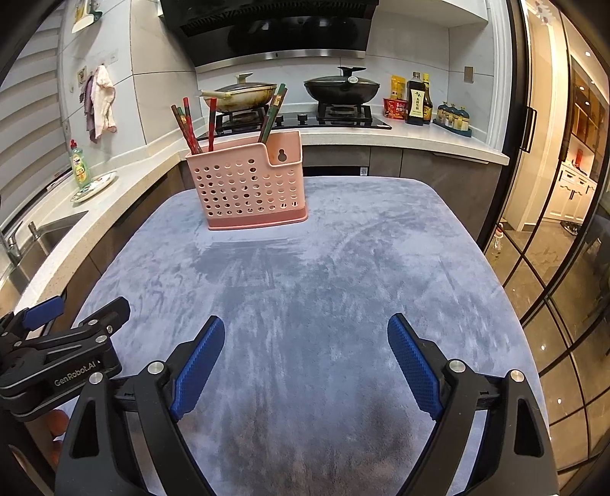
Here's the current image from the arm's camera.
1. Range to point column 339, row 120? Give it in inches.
32.3 inches
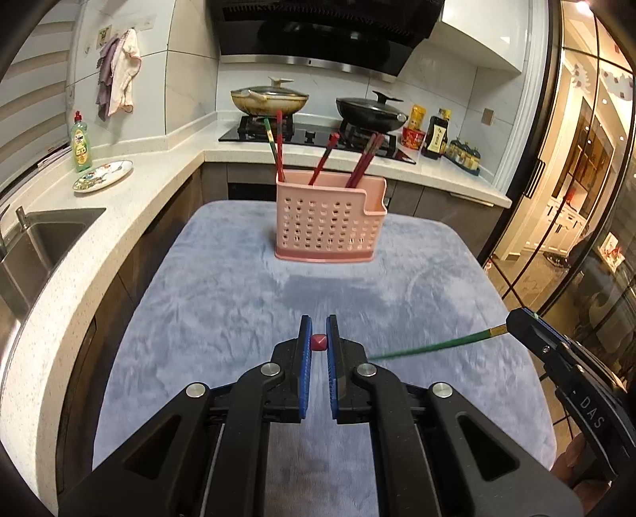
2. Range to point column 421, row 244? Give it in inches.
20.8 inches
